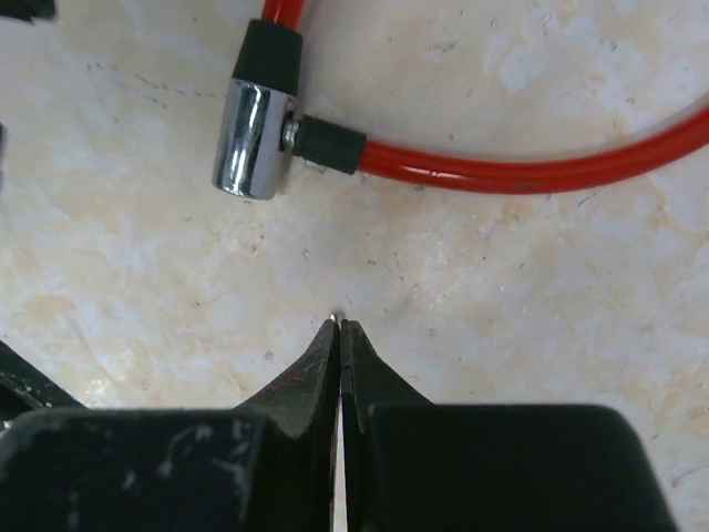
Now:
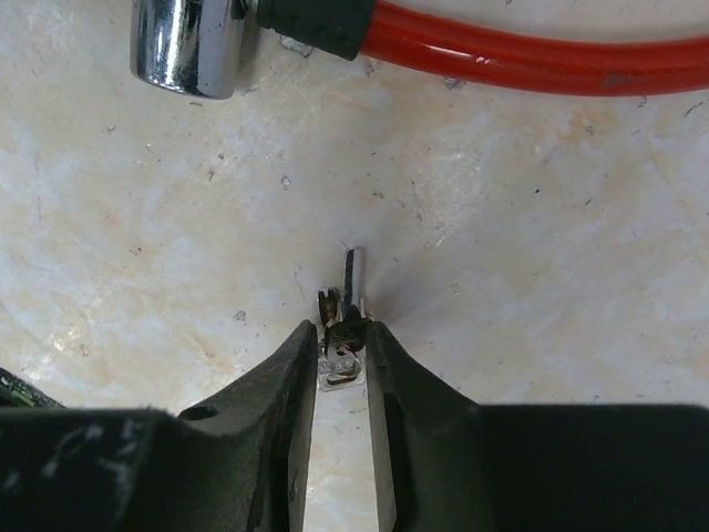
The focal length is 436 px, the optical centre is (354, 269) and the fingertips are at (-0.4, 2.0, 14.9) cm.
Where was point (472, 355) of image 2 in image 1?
[449, 386]
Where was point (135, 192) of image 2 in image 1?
[199, 262]
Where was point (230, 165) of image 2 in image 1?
[268, 243]
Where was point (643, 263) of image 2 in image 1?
[569, 310]
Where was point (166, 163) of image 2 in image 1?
[223, 242]
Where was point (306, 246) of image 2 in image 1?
[320, 300]
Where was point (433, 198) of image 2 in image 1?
[411, 264]
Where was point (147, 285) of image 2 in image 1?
[201, 331]
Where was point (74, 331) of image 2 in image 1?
[140, 369]
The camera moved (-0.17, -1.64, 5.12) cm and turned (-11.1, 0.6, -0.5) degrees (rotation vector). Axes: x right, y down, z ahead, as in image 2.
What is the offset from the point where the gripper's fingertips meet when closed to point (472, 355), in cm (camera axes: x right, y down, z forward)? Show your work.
Same point in image 1: (449, 386)
Lens distortion: small
Corrected for the turn = (449, 386) rotated by (11.1, -0.6, 0.5) degrees = (441, 299)
Parallax in y = 299 - 355 = -56 px
Pixels from centre = 299 - 269 = 30 px
Depth = (focal length * move down - pixels from centre * move ahead) / parallax = (436 * (-1.64) - 30 * 5.12) / (-56) = (-715.04 - 153.6) / (-56) = -868.64 / (-56) = 15.5 cm
Right of the camera = (x - centre x) * depth / focal length = (472 - 354) * 15.5 / 436 = 4.2 cm
Down from the camera = (y - centre y) * depth / focal length = (355 - 269) * 15.5 / 436 = 3.1 cm
From the fingertips = (right, down, depth) - fingertips = (4.2, 3.1, 15.5) - (-0.4, 2.0, 14.9) = (4.6, 1.1, 0.6) cm
Between the fingers? maybe
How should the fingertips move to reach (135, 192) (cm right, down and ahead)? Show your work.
Same point in image 1: (199, 262)
Lens distortion: small
Corrected for the turn = (199, 262) rotated by (11.1, -0.6, 0.5) degrees = (191, 175)
Parallax in x = 191 - 135 = 56 px
Pixels from centre = 191 - 354 = -163 px
Depth = (focal length * move right - pixels from centre * move ahead) / parallax = (436 * (-0.17) - (-163) * 5.12) / 56 = (-74.12 - (-834.56)) / 56 = 760.44 / 56 = 13.6 cm
Right of the camera = (x - centre x) * depth / focal length = (135 - 354) * 13.6 / 436 = -6.8 cm
Down from the camera = (y - centre y) * depth / focal length = (192 - 269) * 13.6 / 436 = -2.4 cm
From the fingertips = (right, down, depth) - fingertips = (-6.8, -2.4, 13.6) - (-0.4, 2.0, 14.9) = (-6.4, -4.4, -1.3) cm
Between the fingers? no
